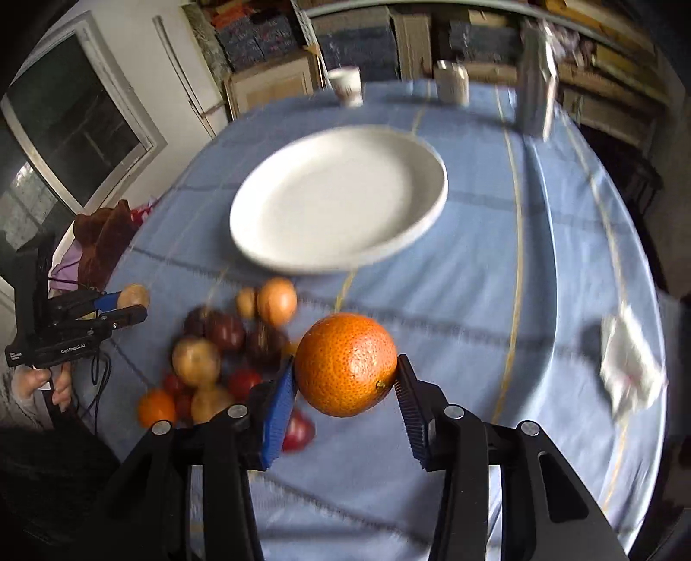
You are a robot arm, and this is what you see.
Which has the larger depth value, the surface at (x=354, y=387) or the surface at (x=187, y=224)?
=> the surface at (x=187, y=224)
For my depth test, please say which of the surface at (x=551, y=326) and the surface at (x=343, y=199) is the farther object.
=> the surface at (x=343, y=199)
Measure how much further back the surface at (x=239, y=210) is relative to the surface at (x=319, y=456).
=> 12 cm
How far into the scene is the surface at (x=407, y=496), counting from the camera?
=> 14 cm
Estimate the true distance between the surface at (x=239, y=210) and the surface at (x=343, y=199).
=> 13 cm
How far is it from the surface at (x=187, y=224) over to the surface at (x=551, y=326)?
=> 51 cm
